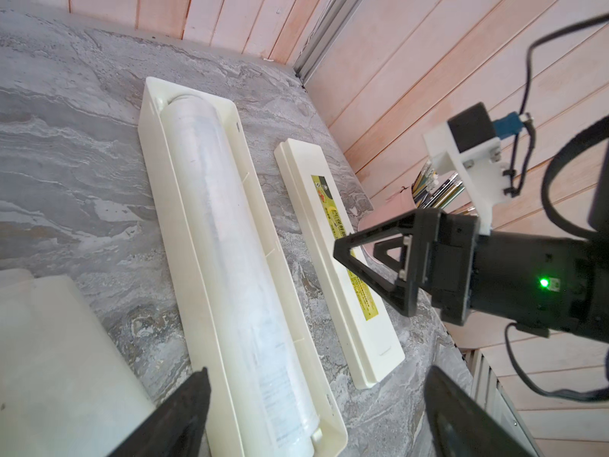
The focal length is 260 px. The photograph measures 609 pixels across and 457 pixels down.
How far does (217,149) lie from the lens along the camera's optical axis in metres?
0.245

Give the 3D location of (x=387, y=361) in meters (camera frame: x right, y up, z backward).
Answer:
(0.105, -0.157, -0.315)

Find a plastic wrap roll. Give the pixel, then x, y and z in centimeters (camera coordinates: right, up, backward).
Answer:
(230, 245), at (-5.9, -1.3, -21.1)

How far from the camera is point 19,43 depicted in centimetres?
25.3

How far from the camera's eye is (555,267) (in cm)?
14.7

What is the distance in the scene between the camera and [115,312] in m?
0.208

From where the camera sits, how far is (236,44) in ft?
1.544

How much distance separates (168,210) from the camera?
233 millimetres

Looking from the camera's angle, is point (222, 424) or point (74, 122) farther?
point (74, 122)

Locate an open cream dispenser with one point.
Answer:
(166, 237)

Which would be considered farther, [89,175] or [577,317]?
[89,175]

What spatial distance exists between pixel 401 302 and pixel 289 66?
0.579 m

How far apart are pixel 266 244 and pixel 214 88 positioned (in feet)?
0.834

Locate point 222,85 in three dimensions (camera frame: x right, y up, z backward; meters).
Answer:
(-0.123, 0.201, -0.395)

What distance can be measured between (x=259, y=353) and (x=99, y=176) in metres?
0.209

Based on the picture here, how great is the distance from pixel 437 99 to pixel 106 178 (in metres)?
0.525

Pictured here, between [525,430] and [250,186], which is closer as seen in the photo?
[250,186]

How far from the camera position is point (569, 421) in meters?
0.476

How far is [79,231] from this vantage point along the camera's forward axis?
21.7 cm
